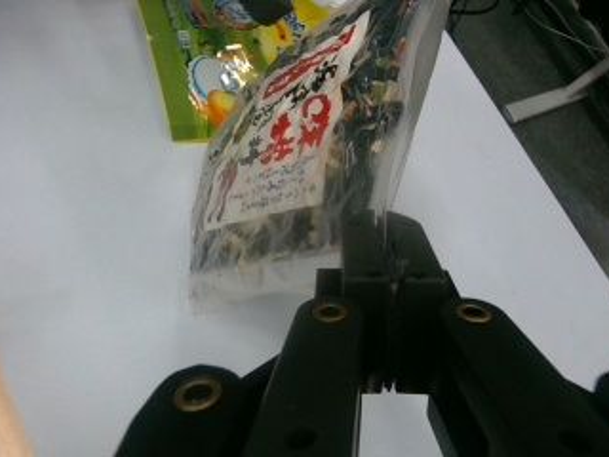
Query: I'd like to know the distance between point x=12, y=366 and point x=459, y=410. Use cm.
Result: It comes to 27.5 centimetres.
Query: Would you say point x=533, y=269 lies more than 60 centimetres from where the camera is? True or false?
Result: False
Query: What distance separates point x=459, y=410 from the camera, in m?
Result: Depth: 0.065 metres.
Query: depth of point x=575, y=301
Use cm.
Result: Close to 39.7 centimetres.
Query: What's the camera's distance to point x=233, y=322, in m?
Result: Roughly 0.296 metres.
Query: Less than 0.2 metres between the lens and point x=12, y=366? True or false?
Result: False
